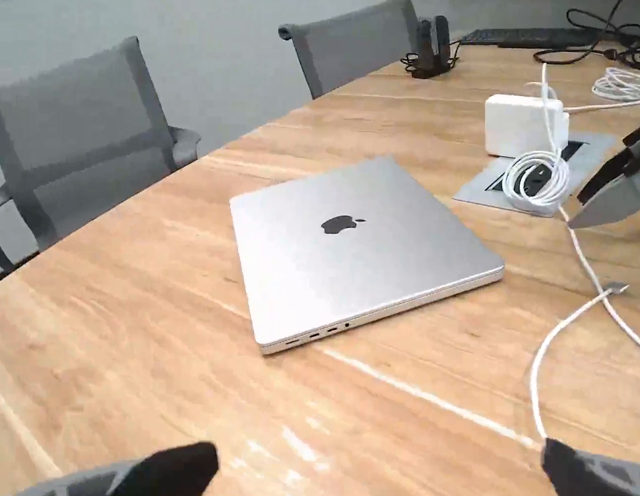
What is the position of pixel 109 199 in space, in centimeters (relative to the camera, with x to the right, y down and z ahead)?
(-59.9, -14.3, 143.0)

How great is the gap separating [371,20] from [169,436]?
1176 millimetres

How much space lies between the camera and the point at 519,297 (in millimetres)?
390

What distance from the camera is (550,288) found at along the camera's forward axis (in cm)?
39.2

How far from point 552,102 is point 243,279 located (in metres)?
0.41

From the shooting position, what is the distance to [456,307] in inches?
15.69

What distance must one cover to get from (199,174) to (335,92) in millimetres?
427

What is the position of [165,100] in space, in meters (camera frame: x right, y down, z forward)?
(-0.795, -0.762, 2.619)

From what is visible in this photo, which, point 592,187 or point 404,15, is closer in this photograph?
point 592,187

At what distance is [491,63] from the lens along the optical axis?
1.09 m

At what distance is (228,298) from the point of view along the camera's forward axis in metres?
0.48

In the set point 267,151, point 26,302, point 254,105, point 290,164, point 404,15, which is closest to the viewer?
point 26,302

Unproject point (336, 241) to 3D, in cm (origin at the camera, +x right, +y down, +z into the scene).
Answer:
(1.6, -0.9, 49.8)

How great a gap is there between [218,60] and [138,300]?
225.4 cm

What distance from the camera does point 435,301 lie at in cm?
40.9

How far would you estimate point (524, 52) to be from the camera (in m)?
1.12

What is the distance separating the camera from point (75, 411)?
0.39 m

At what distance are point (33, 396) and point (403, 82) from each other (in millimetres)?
915

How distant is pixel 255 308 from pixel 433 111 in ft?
1.88

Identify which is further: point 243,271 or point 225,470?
point 243,271

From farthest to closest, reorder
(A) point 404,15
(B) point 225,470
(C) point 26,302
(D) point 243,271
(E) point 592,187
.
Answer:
1. (A) point 404,15
2. (C) point 26,302
3. (D) point 243,271
4. (E) point 592,187
5. (B) point 225,470

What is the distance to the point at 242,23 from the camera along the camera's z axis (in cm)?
217.5

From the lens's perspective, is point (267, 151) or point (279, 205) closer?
point (279, 205)
